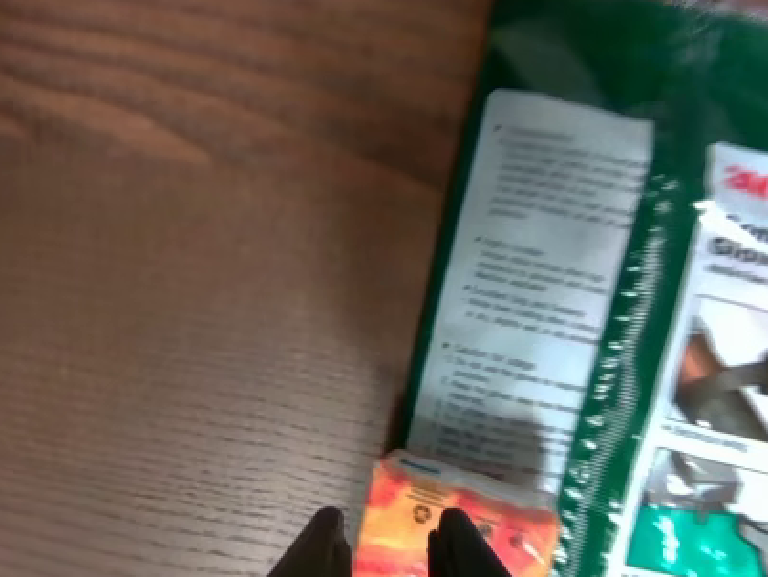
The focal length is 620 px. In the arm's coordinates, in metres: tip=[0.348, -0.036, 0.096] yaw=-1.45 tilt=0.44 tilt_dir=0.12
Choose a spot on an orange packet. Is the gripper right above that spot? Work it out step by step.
Orange packet: pixel (421, 486)
Going straight down, the gripper lands at: (379, 424)
Error right in the picture ≈ 0.012 m
Error up in the picture ≈ -0.011 m
Picture right, in the arm's axes = (cos(yaw), sin(yaw)) = (cos(-1.45), sin(-1.45)) = (0.121, -0.993)
Picture up, in the arm's axes = (-sin(yaw), cos(yaw)) = (0.993, 0.121)
Move = error right × picture right + error up × picture up = 0.012 × (0.121, -0.993) + (-0.011) × (0.993, 0.121) = (-0.009, -0.013) m
New position = tip + move = (0.348, -0.036) + (-0.009, -0.013) = (0.339, -0.049) m
Distance to move = √((-0.009)² + (-0.013)²) = 0.016 m
Lined up (within 0.02 m)? 0.016 < 0.02, so yes
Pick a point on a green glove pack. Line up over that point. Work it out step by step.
Green glove pack: pixel (675, 216)
Going straight down, the gripper lands at: (379, 424)
Error right in the picture ≈ 0.089 m
Error up in the picture ≈ 0.066 m
Picture right, in the arm's axes = (cos(yaw), sin(yaw)) = (cos(-1.45), sin(-1.45)) = (0.121, -0.993)
Picture up, in the arm's axes = (-sin(yaw), cos(yaw)) = (0.993, 0.121)
Move = error right × picture right + error up × picture up = 0.089 × (0.121, -0.993) + 0.066 × (0.993, 0.121) = (0.076, -0.080) m
New position = tip + move = (0.348, -0.036) + (0.076, -0.080) = (0.424, -0.116) m
Distance to move = √(0.076² + (-0.080)²) = 0.110 m
Lined up before moving (within 0.02 m)? 0.110 ≥ 0.02, so no
